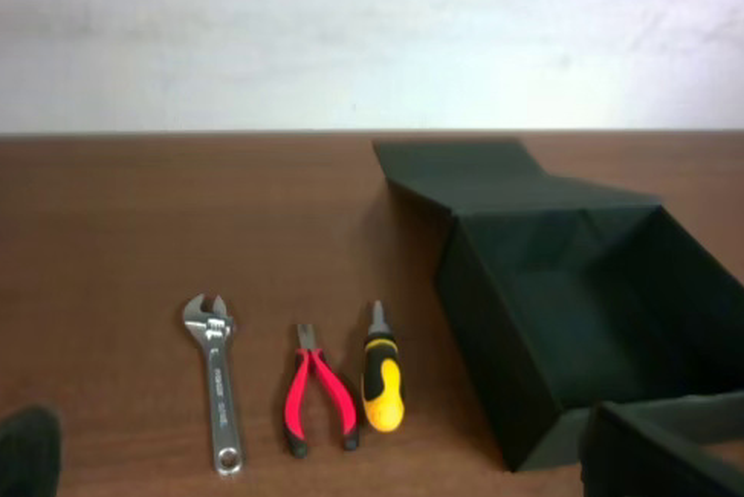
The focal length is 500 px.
<question>If this shot were printed on clear film and looked at from the front, would the silver wrench at [207, 324] appear on the left or right of the yellow screwdriver at [381, 376]?</question>
<answer>Left</answer>
<question>Loading items starting from the right side of the image, is the yellow screwdriver at [381, 376] loaded before or after the silver wrench at [207, 324]?</question>
<answer>Before</answer>
